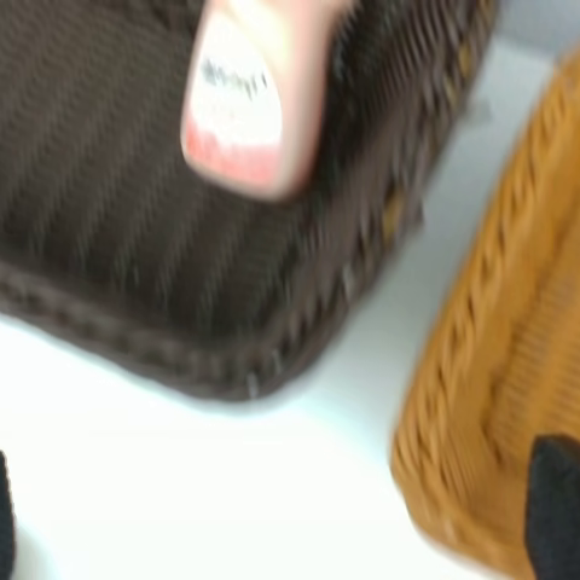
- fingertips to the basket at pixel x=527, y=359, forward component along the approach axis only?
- The basket at pixel x=527, y=359: 15.7 cm.
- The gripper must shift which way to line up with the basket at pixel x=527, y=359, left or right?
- Looks like right.
